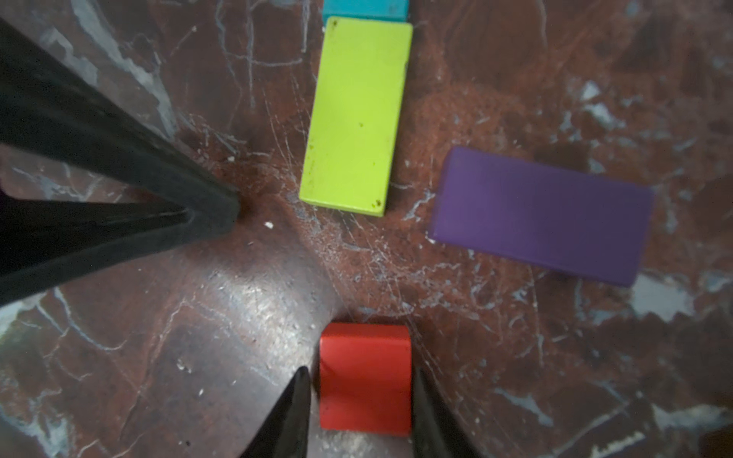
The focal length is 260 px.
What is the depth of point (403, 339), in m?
0.09
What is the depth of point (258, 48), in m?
0.11
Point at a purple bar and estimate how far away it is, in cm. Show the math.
Location: (561, 220)
Endpoints: (438, 192), (644, 238)
Apparent size = sqrt((644 - 438)^2 + (238 - 192)^2) = 211 px
True size: about 6.2 cm
Distance = focal length * true size / apparent size = 260 * 6.2 / 211 = 7.6 cm
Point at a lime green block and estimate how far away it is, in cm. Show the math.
Location: (349, 150)
Endpoints: (313, 107), (397, 120)
Apparent size = sqrt((397 - 313)^2 + (120 - 107)^2) = 85 px
True size: about 2.9 cm
Distance = focal length * true size / apparent size = 260 * 2.9 / 85 = 8.9 cm
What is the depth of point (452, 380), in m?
0.10
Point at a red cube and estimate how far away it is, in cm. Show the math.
Location: (365, 352)
Endpoints: (320, 378), (410, 380)
Apparent size = sqrt((410 - 320)^2 + (380 - 378)^2) = 90 px
True size: about 3.0 cm
Distance = focal length * true size / apparent size = 260 * 3.0 / 90 = 8.7 cm
